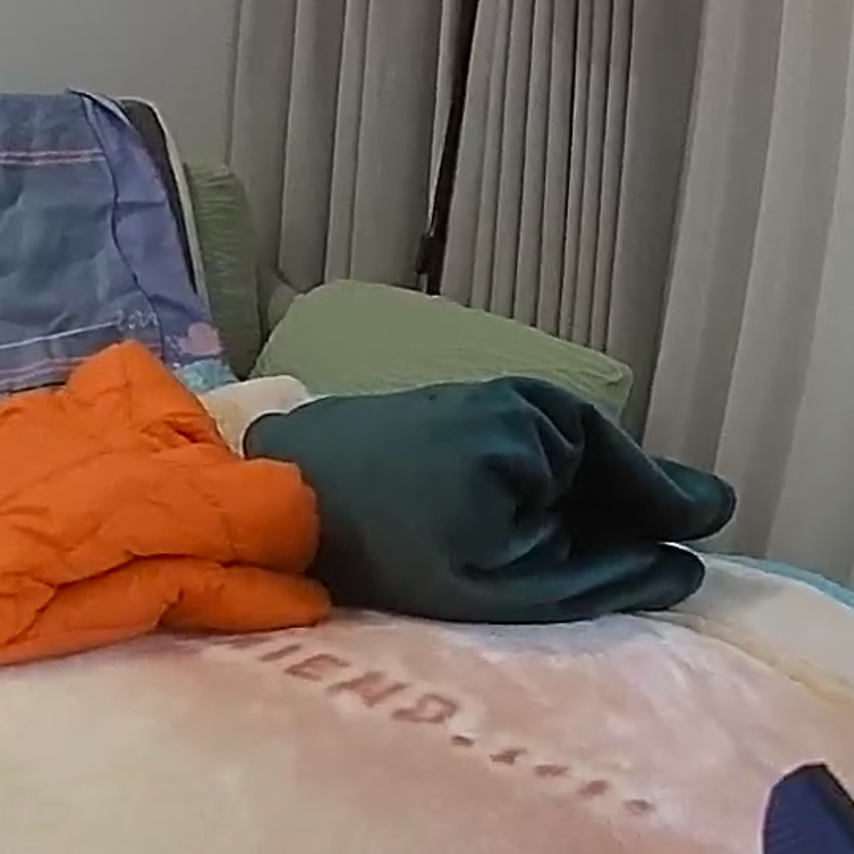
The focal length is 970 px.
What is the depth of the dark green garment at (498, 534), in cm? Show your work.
Real size ≈ 14.0 cm
Opposite edges: (481, 381), (508, 623)
Apparent size = √((508 − 481)² + (623 − 381)²) = 244 px
Distance = focal length × real size / apparent size = 970 × 14.0 / 244 = 55.7 cm
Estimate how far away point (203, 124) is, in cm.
162.1
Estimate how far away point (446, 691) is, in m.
0.492
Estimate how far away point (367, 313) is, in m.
1.301
